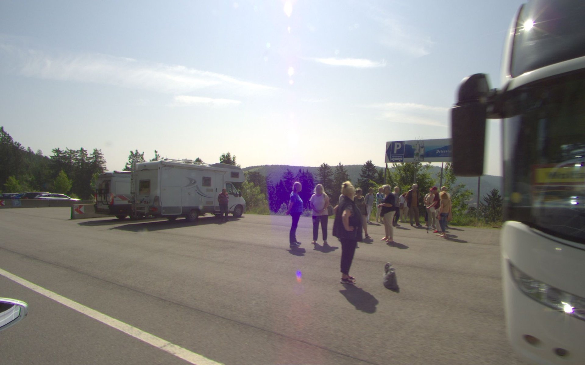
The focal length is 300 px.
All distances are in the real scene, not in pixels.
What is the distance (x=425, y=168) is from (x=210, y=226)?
43.5ft

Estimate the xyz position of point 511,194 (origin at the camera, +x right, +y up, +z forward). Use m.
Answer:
(1.59, -0.04, 2.18)

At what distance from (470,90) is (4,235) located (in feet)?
46.9

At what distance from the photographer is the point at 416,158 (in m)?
16.9

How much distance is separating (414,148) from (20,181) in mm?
64657

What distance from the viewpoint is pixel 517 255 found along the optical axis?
281 inches

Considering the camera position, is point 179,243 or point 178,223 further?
point 178,223

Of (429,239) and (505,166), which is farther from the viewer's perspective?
(429,239)

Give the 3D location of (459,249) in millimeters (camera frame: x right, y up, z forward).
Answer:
(4397, -1554, 7891)

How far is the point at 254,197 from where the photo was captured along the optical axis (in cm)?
3312

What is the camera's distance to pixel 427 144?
54.6 feet

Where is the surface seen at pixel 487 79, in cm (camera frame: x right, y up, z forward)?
(111, 59, 170)

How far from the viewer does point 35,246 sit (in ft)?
27.1

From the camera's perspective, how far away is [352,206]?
15.7 ft

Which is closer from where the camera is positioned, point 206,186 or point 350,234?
point 350,234

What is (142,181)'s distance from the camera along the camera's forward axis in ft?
49.3

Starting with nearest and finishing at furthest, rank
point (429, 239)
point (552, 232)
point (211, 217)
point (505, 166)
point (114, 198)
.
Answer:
point (552, 232)
point (505, 166)
point (429, 239)
point (114, 198)
point (211, 217)

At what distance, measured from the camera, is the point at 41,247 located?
809cm

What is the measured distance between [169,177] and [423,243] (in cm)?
1109

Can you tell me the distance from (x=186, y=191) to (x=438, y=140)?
533 inches

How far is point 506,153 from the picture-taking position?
2.27 meters

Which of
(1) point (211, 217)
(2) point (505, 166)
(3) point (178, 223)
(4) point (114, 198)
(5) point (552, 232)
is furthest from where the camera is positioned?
(1) point (211, 217)

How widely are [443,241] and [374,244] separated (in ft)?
7.77
